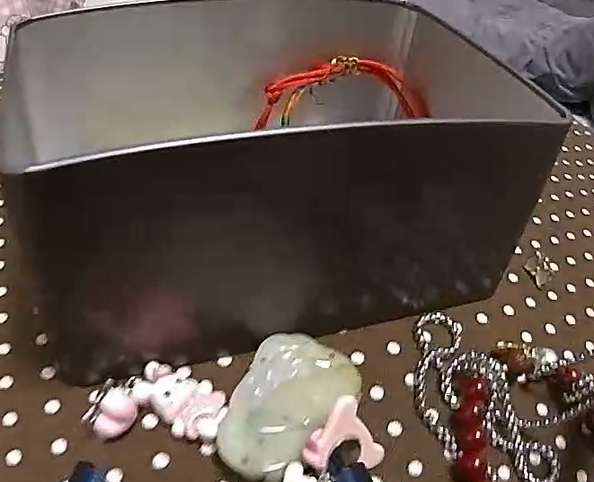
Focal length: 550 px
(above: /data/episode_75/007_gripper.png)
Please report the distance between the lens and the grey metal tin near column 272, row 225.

12.1cm.

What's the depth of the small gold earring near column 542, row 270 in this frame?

19.5cm.

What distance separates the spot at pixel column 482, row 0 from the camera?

124.6cm.

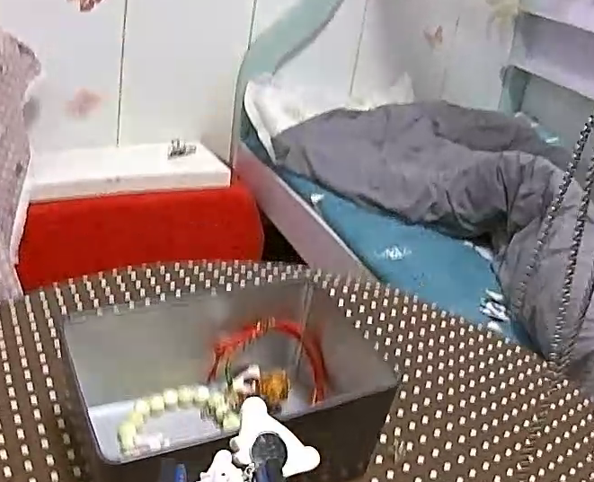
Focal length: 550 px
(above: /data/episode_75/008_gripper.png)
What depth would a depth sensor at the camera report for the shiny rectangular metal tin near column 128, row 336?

27.0cm.

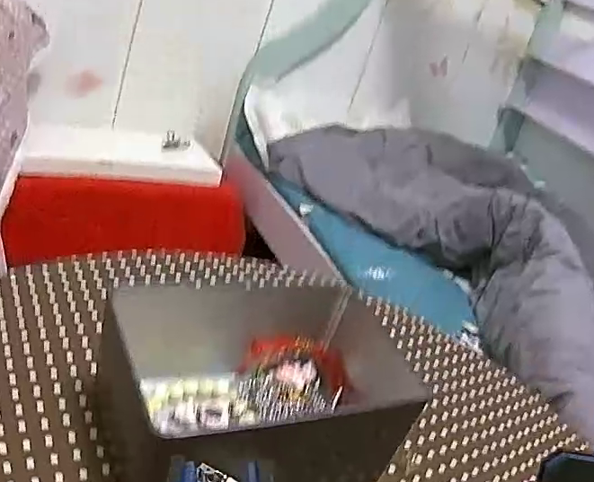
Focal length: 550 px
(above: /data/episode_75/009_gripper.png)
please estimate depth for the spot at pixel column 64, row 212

134.1cm.

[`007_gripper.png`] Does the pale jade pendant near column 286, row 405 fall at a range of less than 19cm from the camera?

Yes.

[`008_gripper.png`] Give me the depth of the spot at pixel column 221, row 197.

151.1cm.

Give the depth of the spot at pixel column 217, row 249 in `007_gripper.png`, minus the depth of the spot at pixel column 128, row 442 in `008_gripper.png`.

-14.1cm.

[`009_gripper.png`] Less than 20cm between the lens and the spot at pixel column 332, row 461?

No.

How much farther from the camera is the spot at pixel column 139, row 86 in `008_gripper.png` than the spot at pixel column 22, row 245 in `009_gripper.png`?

28.4cm.

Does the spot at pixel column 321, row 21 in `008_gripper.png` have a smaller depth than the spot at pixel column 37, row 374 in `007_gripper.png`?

No.

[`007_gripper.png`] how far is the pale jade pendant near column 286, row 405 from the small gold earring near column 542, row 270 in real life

11.9cm.

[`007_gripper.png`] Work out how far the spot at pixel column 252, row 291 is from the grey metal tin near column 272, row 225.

2.0cm.

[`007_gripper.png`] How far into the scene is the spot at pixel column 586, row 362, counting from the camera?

16.4cm.

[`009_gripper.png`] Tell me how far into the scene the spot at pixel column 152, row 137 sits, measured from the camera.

164.3cm.

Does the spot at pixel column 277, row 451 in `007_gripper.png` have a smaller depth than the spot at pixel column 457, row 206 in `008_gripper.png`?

Yes.

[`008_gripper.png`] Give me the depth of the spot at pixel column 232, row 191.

152.2cm.

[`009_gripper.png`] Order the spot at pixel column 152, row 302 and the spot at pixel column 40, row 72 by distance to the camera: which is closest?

The spot at pixel column 152, row 302.

